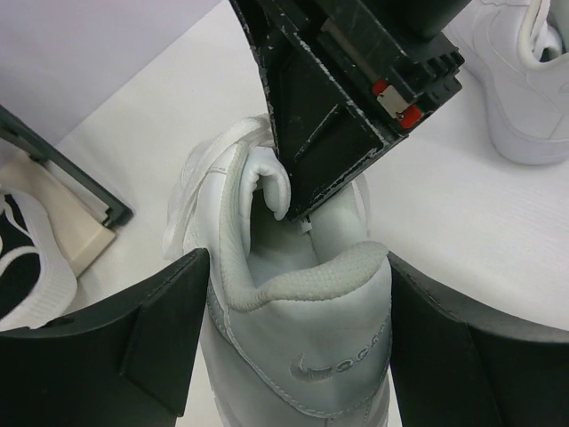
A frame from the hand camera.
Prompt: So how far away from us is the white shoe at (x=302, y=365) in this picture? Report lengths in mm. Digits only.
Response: 114

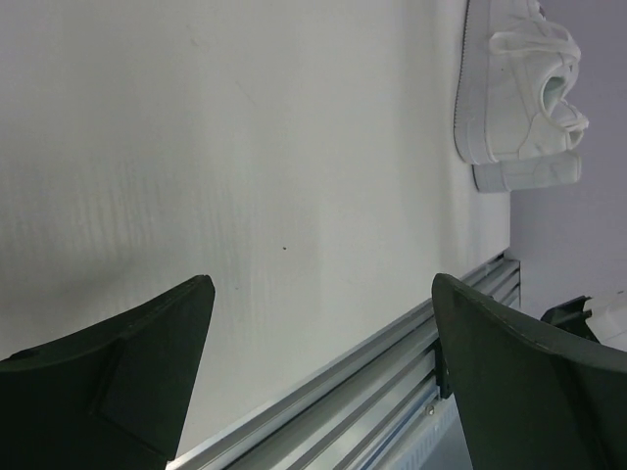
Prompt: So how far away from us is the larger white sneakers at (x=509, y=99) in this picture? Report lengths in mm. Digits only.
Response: 412

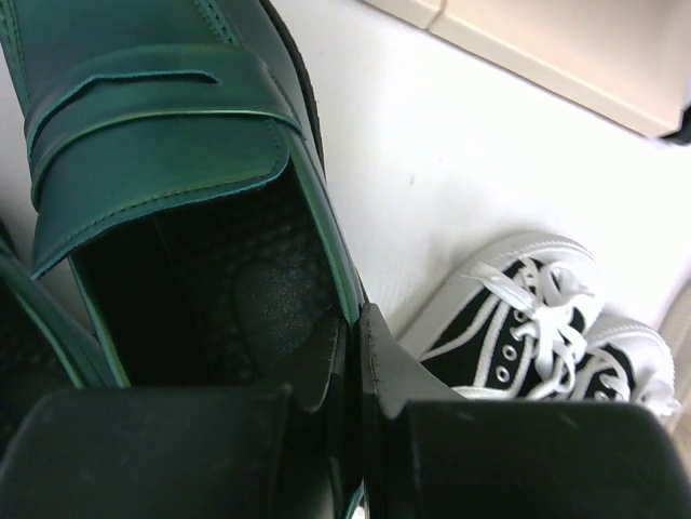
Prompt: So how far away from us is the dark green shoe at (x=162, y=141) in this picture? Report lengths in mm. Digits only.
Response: 116

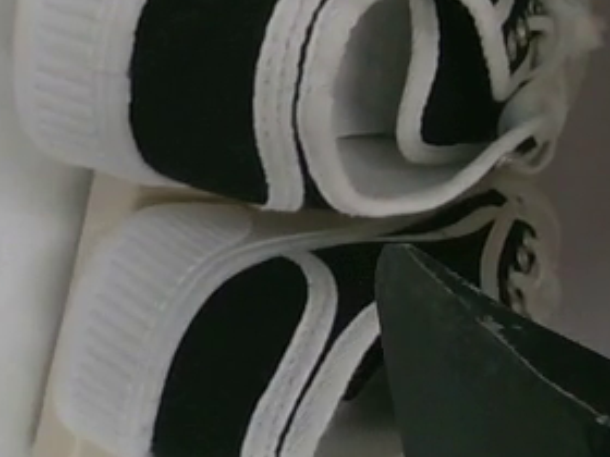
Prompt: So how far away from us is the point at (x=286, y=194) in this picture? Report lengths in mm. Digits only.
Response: 192

